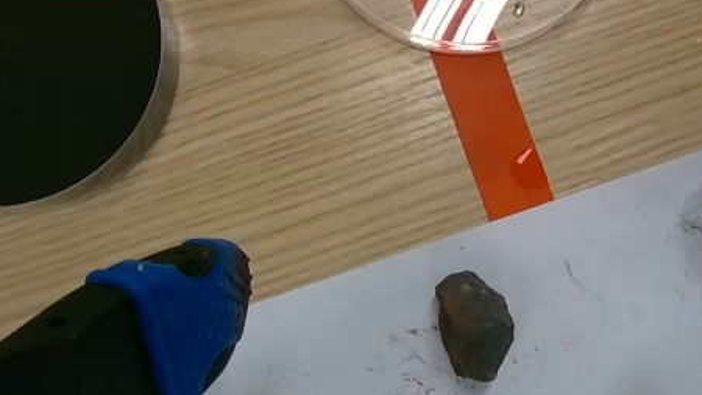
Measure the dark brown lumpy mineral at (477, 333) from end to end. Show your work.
Physical size ≈ 2.9 cm
Edge pixels: (462, 272), (489, 379)
Size in pixels = √((489 - 462)² + (379 - 272)²) = 110 px
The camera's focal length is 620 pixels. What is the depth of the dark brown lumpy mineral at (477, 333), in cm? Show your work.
Distance = focal length × physical size / size in pixels = 620 × 2.9 / 110 = 16.3 cm
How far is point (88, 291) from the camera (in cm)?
8.4
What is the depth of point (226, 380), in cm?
17.1
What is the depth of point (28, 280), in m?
0.171
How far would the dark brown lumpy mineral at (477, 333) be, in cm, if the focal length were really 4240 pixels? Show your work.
Distance = focal length × physical size / size in pixels = 4240 × 2.9 / 110 = 111.8 cm
